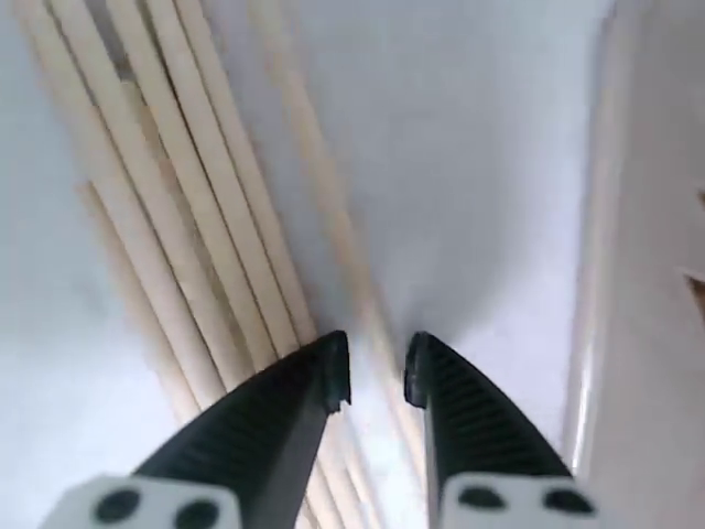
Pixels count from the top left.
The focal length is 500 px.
distance from camera to pixel (602,399)?
Answer:
It's 16.0 cm away.
Taking depth into account, what's the distance between the others at (166,220) and the single chopstick at (318,186)?
Answer:
3.8 cm
Looking at this photo, is pixel (183,76) farther from the camera than pixel (416,163)?
Answer:
no
Estimate how far from the lens the others at (166,220) is.
Answer:
Roughly 11.9 cm.
For this photo, is pixel (247,135) or pixel (294,428) closer to the camera?
Answer:
Pixel (294,428) sits closer.
